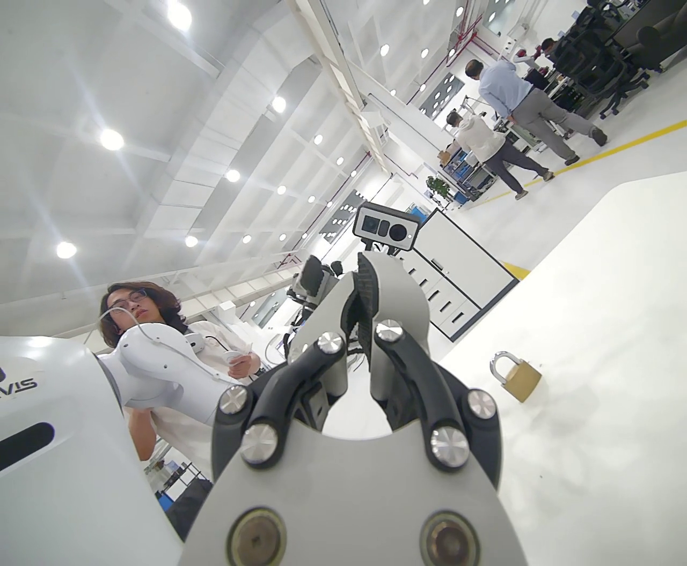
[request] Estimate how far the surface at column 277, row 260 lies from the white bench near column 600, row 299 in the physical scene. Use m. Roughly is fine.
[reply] 7.2
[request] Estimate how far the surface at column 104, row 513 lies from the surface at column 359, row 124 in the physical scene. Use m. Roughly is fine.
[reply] 7.1
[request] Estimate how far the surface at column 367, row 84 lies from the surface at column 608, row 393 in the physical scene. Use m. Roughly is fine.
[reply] 6.5
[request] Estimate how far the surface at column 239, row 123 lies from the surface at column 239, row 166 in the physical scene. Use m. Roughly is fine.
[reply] 0.8
